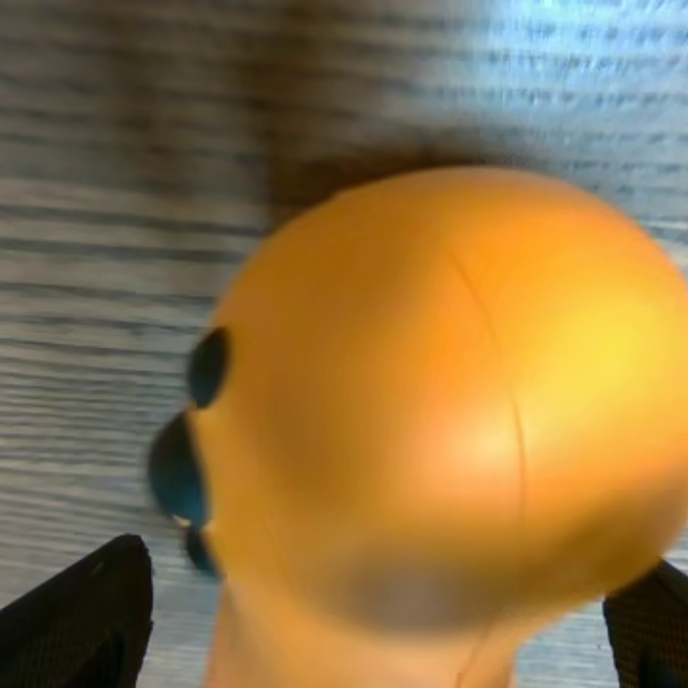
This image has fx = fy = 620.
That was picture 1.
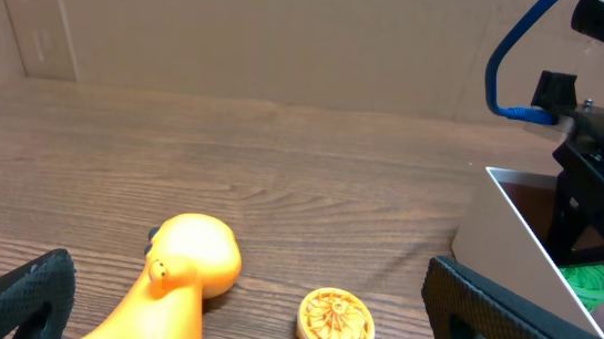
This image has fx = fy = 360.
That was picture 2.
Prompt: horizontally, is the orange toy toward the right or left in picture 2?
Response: Left.

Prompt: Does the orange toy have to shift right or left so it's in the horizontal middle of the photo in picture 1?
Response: Left.

